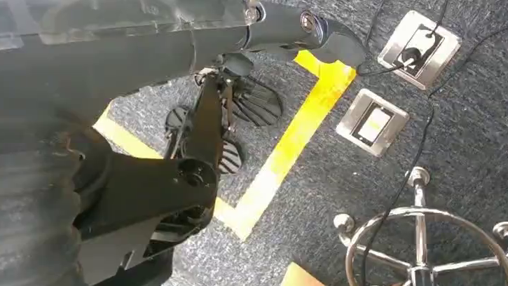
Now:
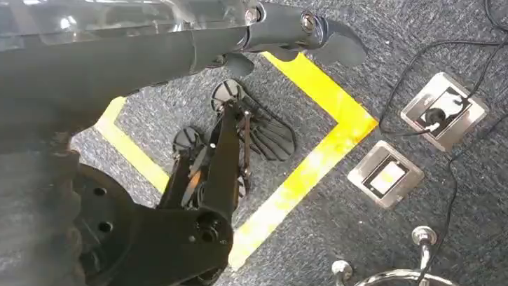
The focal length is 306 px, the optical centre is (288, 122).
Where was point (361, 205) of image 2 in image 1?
[353, 156]
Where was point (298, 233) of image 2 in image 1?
[297, 194]
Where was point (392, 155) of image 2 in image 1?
[375, 101]
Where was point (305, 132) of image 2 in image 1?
[289, 93]
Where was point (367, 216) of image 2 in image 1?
[360, 166]
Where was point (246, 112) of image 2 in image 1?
[228, 80]
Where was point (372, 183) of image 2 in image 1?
[360, 132]
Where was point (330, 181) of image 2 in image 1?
[320, 138]
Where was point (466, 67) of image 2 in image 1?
[434, 1]
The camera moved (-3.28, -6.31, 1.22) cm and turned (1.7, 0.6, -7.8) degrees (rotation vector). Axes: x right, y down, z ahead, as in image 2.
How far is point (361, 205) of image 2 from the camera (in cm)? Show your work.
In image 1: (353, 156)
Lens distortion: small
With the camera's turn undone = (353, 156) rotated by (-1.7, -0.6, 7.8) degrees = (344, 173)
Parallax in y = 173 - 205 = -32 px
Pixels from centre = 173 - 122 = 51 px
Depth = (focal length × move down - pixels from centre × move ahead) / parallax = (306 × (-6.31) - 51 × 1.22) / (-32) = (-1930.86 - 62.22) / (-32) = -1993.08 / (-32) = 62.3 cm
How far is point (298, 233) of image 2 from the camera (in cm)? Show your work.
In image 1: (297, 194)
Lens distortion: small
With the camera's turn undone = (297, 194) rotated by (-1.7, -0.6, 7.8) degrees = (283, 204)
Parallax in y = 204 - 233 = -29 px
Pixels from centre = 204 - 122 = 82 px
Depth = (focal length × move down - pixels from centre × move ahead) / parallax = (306 × (-6.31) - 82 × 1.22) / (-29) = (-1930.86 - 100.04) / (-29) = -2030.9 / (-29) = 70.0 cm
